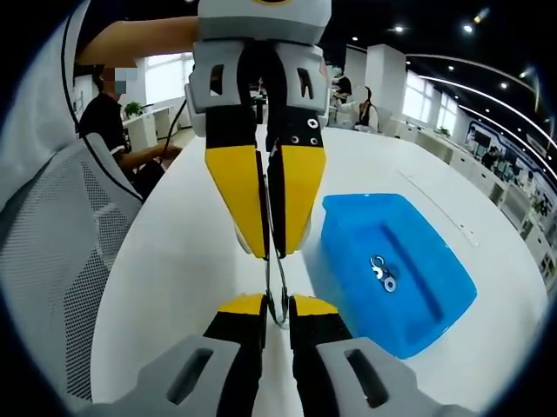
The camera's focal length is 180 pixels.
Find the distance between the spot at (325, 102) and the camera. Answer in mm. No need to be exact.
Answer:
82 millimetres
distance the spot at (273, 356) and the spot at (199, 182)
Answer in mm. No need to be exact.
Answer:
289 millimetres
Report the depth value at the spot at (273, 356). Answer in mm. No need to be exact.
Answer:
108 millimetres
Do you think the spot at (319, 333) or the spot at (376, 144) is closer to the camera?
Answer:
the spot at (319, 333)
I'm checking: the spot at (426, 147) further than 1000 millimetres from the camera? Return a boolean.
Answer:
true
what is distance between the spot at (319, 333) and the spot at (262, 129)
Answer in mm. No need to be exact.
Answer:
663 millimetres
